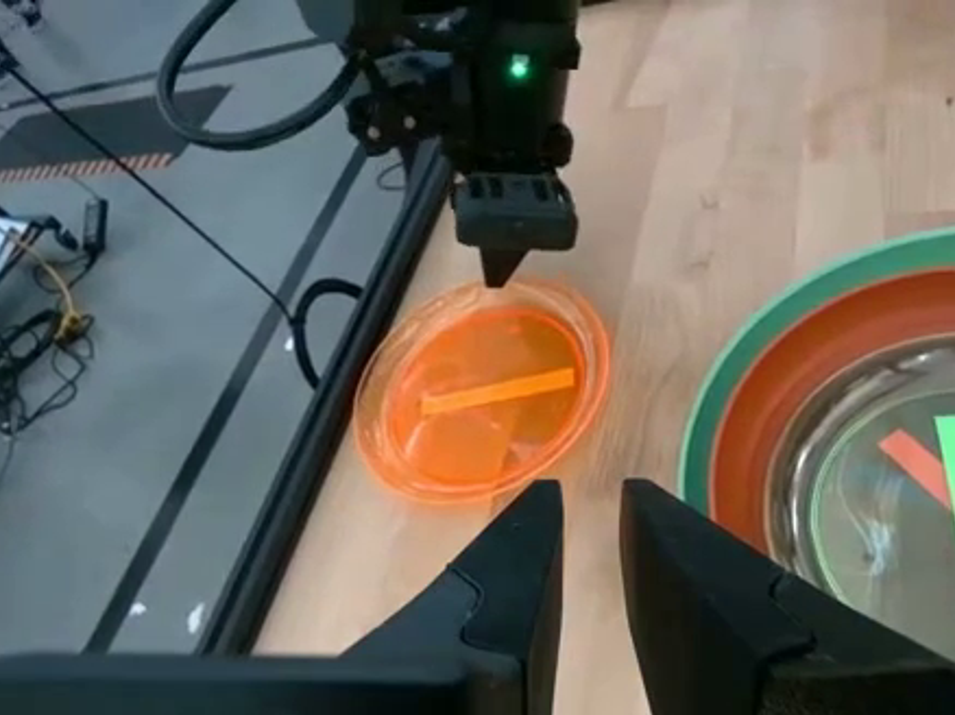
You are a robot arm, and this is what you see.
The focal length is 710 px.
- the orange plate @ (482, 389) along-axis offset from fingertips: 30.1 centimeters.
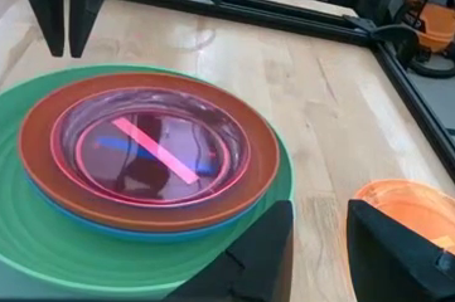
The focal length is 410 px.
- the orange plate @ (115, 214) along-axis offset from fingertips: 12.6 centimeters.
